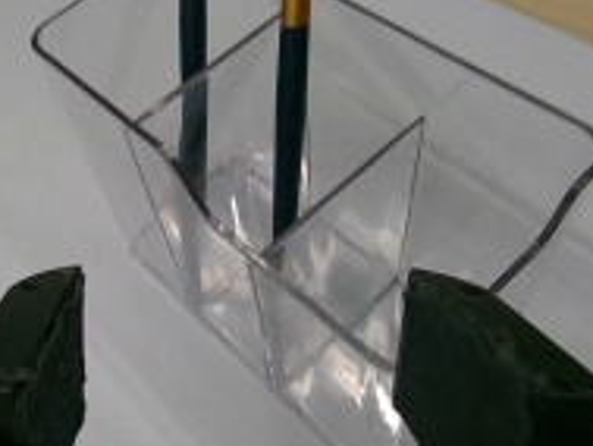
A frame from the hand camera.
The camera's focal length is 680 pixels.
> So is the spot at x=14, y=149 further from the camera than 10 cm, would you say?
Yes.
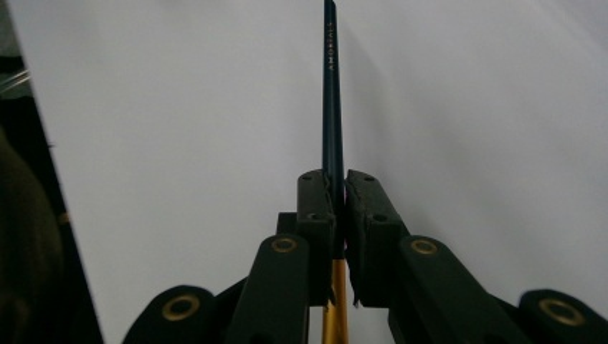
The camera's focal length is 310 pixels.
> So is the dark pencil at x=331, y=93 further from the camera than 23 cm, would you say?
No.
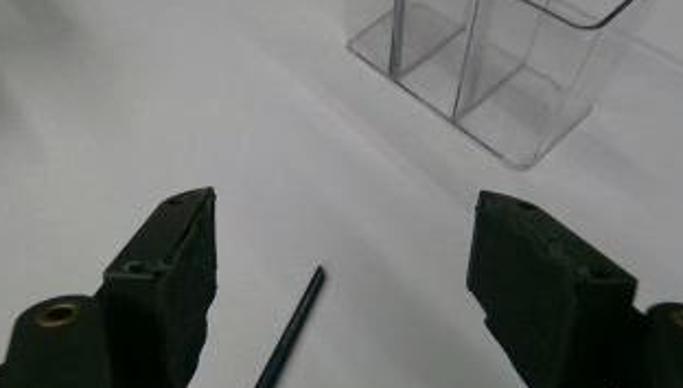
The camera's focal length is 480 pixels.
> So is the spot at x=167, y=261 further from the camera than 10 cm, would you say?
No.
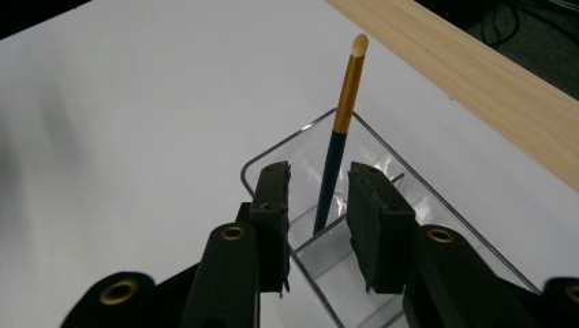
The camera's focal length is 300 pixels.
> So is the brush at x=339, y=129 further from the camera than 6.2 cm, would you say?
Yes.
